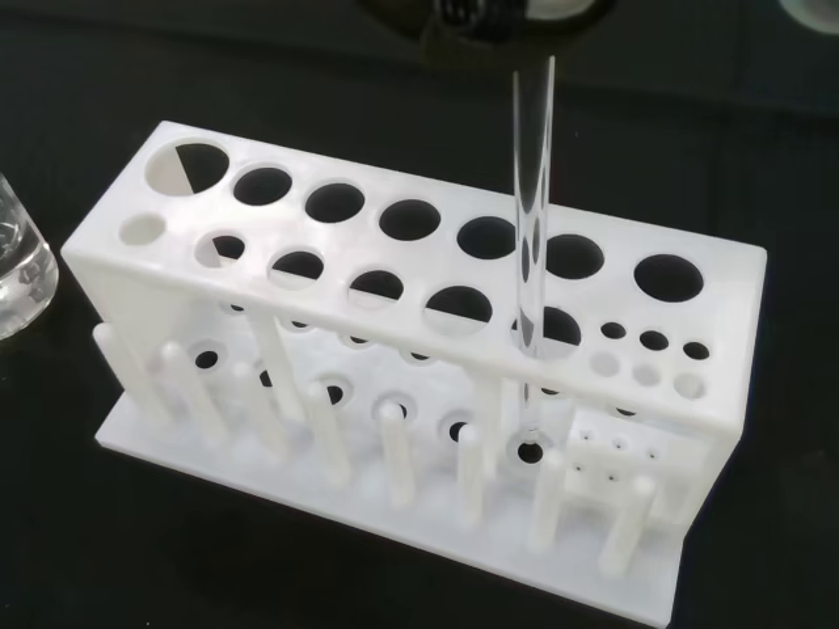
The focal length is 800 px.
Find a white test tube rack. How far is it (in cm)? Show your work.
Position in the image: (728, 296)
Edges: (68, 239), (734, 445)
Size in the image = sqrt((734 - 68)^2 + (445 - 239)^2) = 697 px
Actual size: about 22.7 cm
Distance from the camera = focal length * actual size / size in the image = 800 * 22.7 / 697 = 26.1 cm
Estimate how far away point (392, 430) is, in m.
0.26
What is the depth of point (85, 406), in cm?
34.5
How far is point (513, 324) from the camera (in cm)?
25.1
